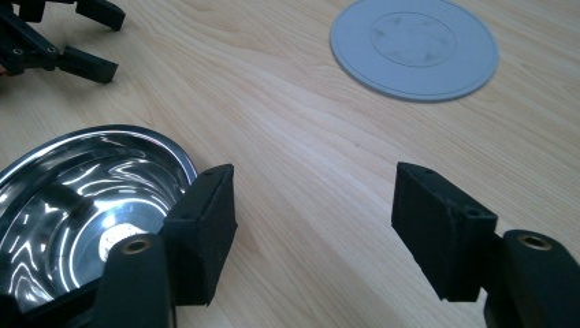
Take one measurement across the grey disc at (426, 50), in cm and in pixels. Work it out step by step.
True size ≈ 15.7 cm
Opposite edges: (333, 50), (497, 50)
Size in the image = 497 - 333 = 164 px
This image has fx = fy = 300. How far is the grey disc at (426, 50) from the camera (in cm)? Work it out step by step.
Distance = focal length · true size / size in the image = 300 · 15.7 / 164 = 28.7 cm
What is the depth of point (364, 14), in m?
0.315
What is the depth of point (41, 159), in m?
0.190
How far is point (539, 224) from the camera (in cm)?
20.3
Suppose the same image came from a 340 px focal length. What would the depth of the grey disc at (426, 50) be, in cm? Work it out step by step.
Distance = focal length · true size / size in the image = 340 · 15.7 / 164 = 32.5 cm
